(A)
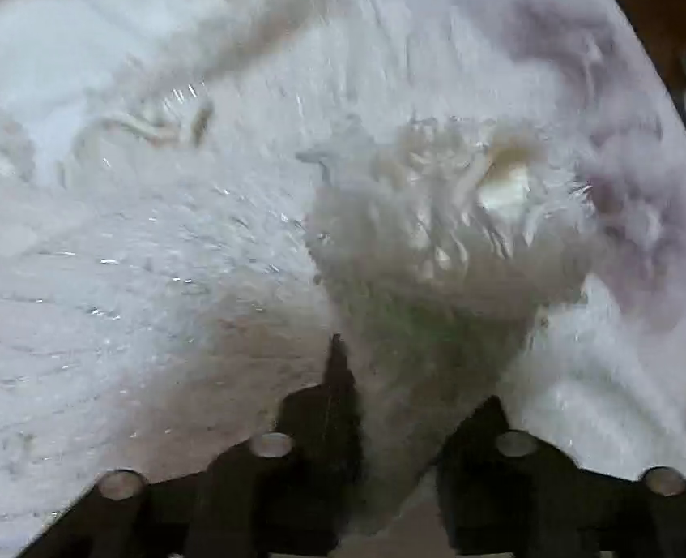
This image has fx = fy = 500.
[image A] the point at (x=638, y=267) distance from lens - 23.9 centimetres
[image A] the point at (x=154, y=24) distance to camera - 22.9 centimetres
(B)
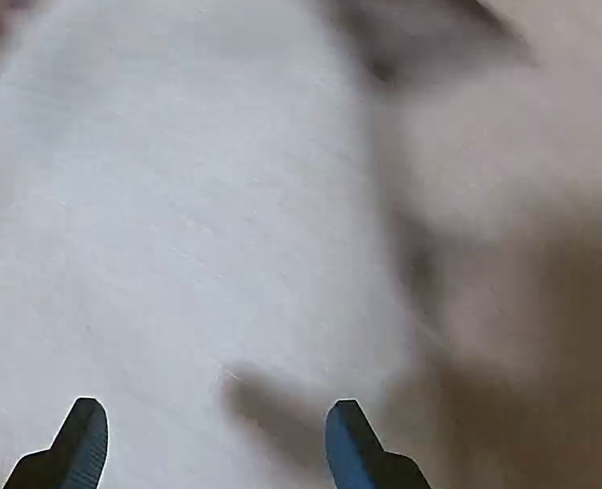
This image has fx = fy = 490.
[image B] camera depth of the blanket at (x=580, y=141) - 15.8 centimetres
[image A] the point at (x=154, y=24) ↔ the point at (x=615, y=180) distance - 27.6 centimetres
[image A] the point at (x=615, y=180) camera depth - 25.2 centimetres
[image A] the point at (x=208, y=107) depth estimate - 21.5 centimetres
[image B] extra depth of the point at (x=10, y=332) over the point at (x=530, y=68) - 15.4 centimetres
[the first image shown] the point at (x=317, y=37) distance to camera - 24.6 centimetres
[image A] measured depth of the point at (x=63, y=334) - 17.8 centimetres
